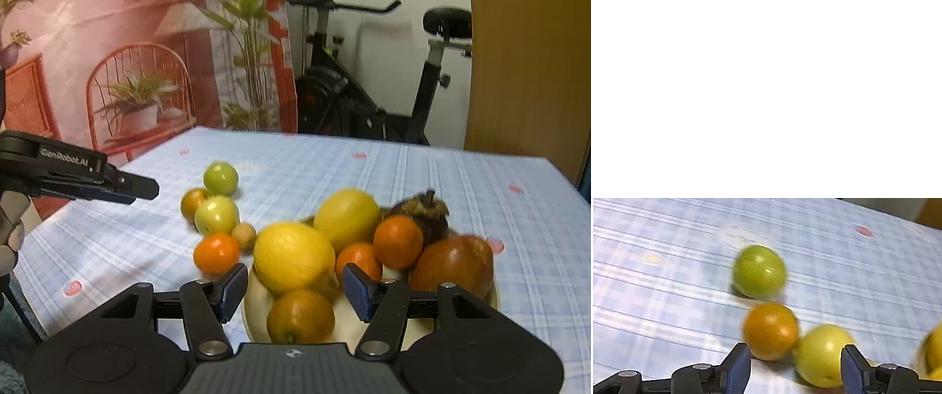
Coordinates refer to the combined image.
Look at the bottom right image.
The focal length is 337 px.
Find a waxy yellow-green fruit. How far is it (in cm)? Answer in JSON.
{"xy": [824, 360], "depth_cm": 22.6}
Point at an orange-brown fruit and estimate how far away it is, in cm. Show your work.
Pixel: (771, 330)
Endpoints: (771, 302), (771, 362)
Apparent span = 362 - 302 = 60 px
Real span ≈ 4.4 cm
Depth = focal length * real span / apparent span = 337 * 4.4 / 60 = 24.7 cm
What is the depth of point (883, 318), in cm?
33.5
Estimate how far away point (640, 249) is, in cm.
29.6
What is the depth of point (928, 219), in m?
0.716
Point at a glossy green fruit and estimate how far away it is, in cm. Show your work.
Pixel: (759, 272)
Endpoints: (733, 264), (786, 281)
Apparent span = sqrt((786 - 733)^2 + (281 - 264)^2) = 56 px
Real span ≈ 4.8 cm
Depth = focal length * real span / apparent span = 337 * 4.8 / 56 = 28.9 cm
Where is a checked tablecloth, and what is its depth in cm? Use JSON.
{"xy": [597, 260], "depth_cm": 26.5}
